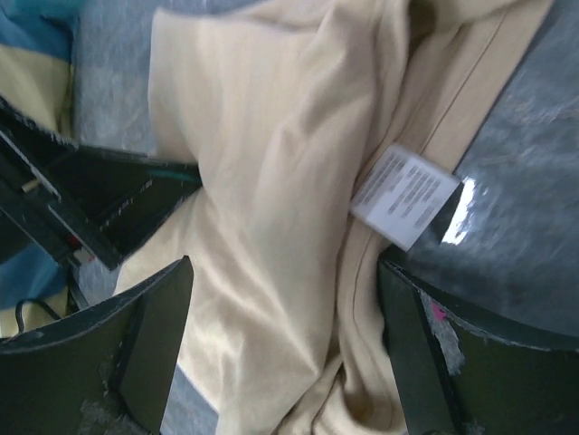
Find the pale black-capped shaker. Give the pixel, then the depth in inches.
I don't see any pale black-capped shaker in this image.
Depth of the white label from the viewer, in inches? Use a full sentence.
The white label sits 5.2 in from the camera.
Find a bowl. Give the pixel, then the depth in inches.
I'd need a view that shows the bowl, and this one doesn't.
